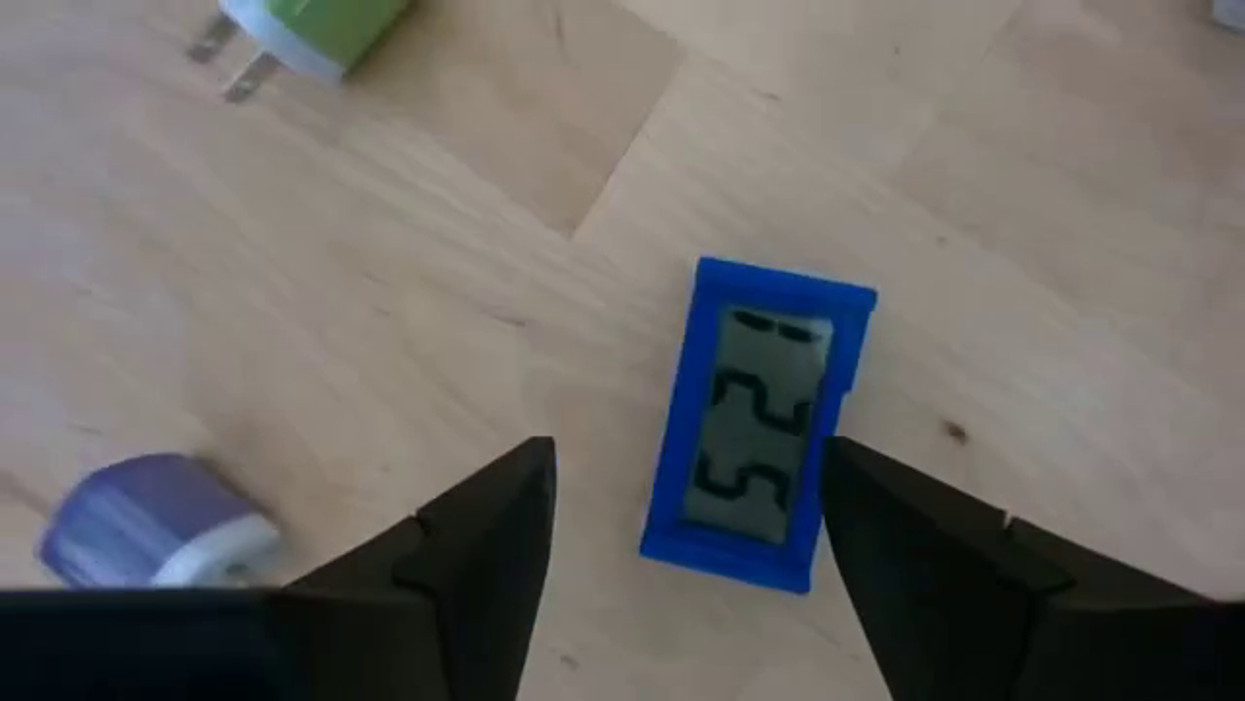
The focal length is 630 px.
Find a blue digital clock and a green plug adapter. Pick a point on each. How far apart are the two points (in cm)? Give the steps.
Blue digital clock: at (757, 421), depth ≈ 12.8 cm
Green plug adapter: at (321, 30), depth ≈ 13.2 cm
Difference across the image ≈ 12.2 cm
Depth difference = 13.2 - 12.8 = 0.4 cm
Distance = √(difference across the image² + depth difference²) = √(12.2² + 0.4²) = 12.2 cm
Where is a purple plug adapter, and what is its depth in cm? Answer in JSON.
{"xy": [141, 526], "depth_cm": 13.5}
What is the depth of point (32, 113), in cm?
16.5
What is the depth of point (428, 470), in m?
0.154
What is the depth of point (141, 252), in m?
0.163
